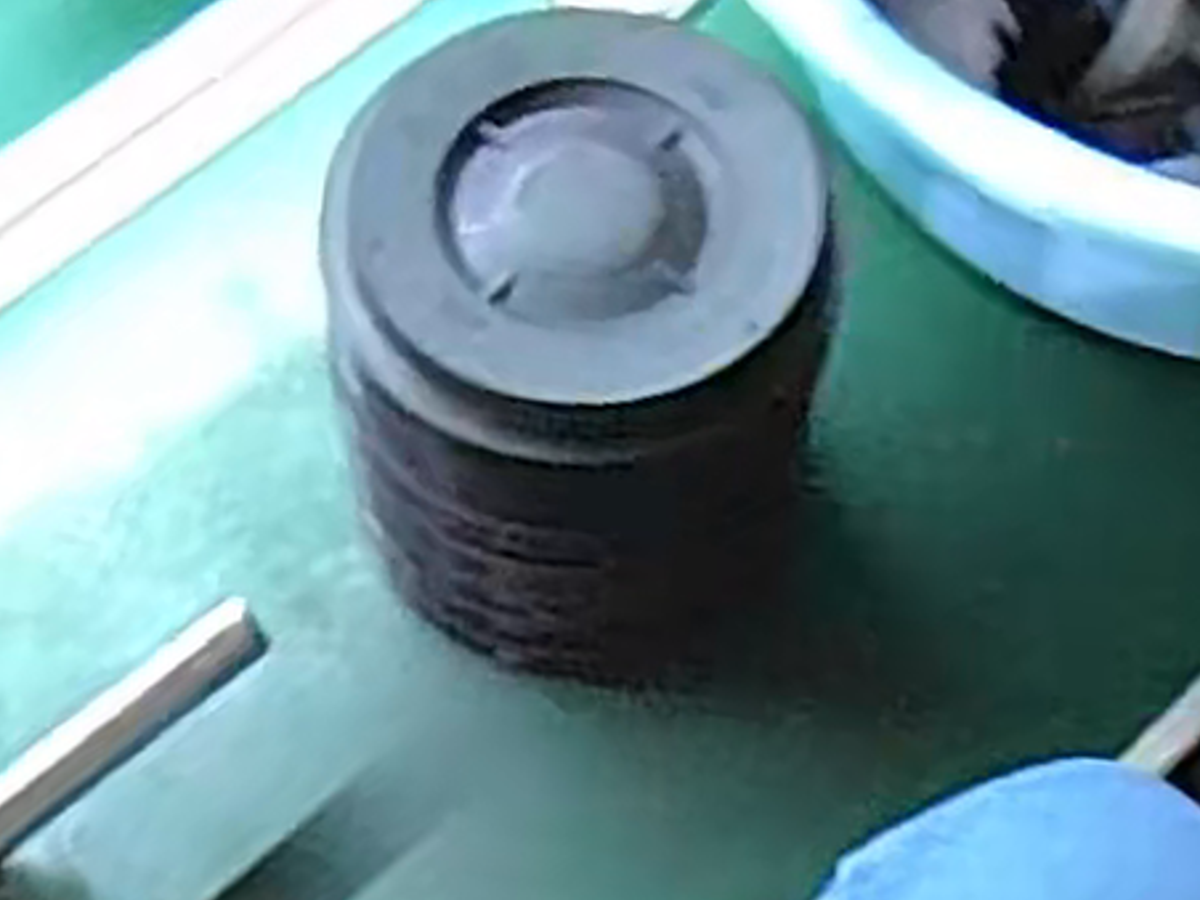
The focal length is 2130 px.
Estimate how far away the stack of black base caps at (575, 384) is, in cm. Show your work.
Edges: (584, 10), (588, 683)
Actual size ~ 17.4 cm
Size in the image = sqrt((588 - 584)**2 + (683 - 10)**2) = 673 px
Depth = focal length * actual size / size in the image = 2130 * 17.4 / 673 = 55.1 cm
